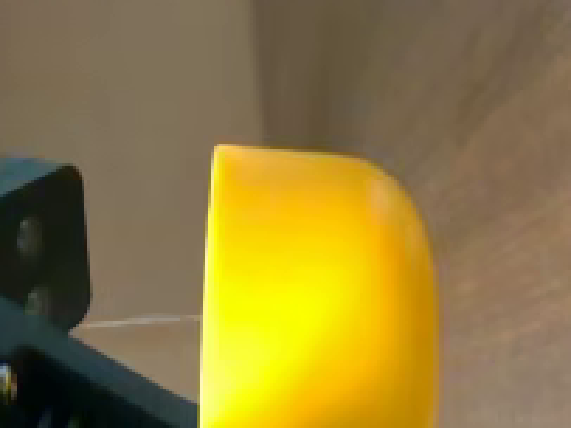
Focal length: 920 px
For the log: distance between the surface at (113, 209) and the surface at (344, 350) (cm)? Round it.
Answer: The actual distance between the surface at (113, 209) and the surface at (344, 350) is close to 86 centimeters.
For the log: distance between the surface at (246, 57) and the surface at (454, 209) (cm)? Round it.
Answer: The actual distance between the surface at (246, 57) and the surface at (454, 209) is close to 59 centimeters.
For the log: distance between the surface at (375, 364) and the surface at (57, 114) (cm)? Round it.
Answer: The actual distance between the surface at (375, 364) and the surface at (57, 114) is close to 92 centimeters.
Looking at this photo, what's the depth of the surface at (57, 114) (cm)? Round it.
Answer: From the viewpoint of this photo, the surface at (57, 114) is 98 centimeters away.
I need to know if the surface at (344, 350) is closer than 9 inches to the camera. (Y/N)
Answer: Y.
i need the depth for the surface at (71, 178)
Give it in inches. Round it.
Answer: The distance between the lens and the surface at (71, 178) is 9 inches.
